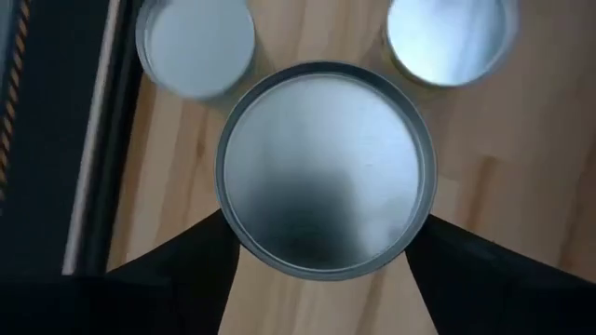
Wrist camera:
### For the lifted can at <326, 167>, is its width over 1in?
yep

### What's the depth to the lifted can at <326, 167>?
About 0.093m.

